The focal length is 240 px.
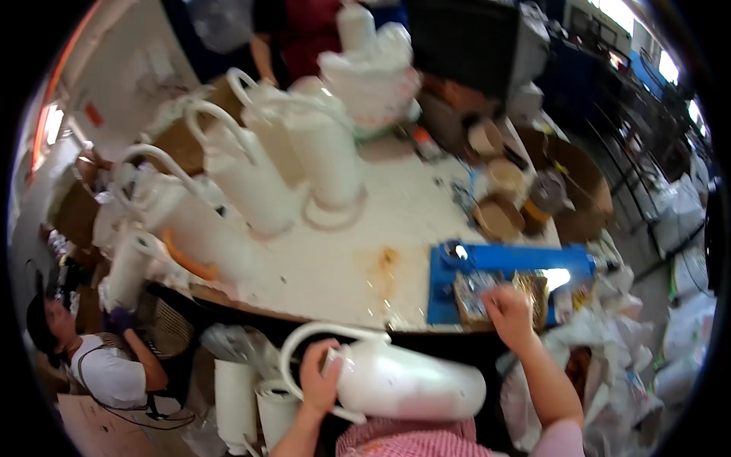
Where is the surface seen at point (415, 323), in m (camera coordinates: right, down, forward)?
(0.113, 0.197, 0.503)

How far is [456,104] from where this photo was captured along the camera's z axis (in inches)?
23.20

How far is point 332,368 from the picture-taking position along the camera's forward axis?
35.9cm

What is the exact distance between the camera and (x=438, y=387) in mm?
360

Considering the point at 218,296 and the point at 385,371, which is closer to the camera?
the point at 385,371

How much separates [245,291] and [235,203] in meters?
0.254

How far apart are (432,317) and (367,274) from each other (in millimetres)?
193

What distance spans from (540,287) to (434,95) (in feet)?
2.115

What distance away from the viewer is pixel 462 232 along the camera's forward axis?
607 mm

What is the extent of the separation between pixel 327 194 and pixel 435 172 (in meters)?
0.351

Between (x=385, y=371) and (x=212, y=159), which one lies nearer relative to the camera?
(x=385, y=371)

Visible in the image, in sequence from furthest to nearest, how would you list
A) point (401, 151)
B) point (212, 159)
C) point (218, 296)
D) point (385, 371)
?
point (401, 151) > point (218, 296) > point (212, 159) > point (385, 371)

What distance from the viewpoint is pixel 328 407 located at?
1.091ft

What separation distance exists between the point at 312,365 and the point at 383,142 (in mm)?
751

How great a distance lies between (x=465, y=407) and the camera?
35.6cm

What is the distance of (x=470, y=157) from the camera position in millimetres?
694

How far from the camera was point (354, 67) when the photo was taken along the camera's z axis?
19.65 inches

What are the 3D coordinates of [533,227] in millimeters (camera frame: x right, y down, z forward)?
(497, -29, 566)

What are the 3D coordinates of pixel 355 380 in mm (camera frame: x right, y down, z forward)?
(-17, 242, 343)

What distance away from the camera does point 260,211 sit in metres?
0.633

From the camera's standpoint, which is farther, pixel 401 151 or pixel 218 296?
pixel 401 151

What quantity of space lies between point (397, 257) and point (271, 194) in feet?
1.270

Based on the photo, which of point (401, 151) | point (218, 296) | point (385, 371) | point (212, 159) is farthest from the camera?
point (401, 151)
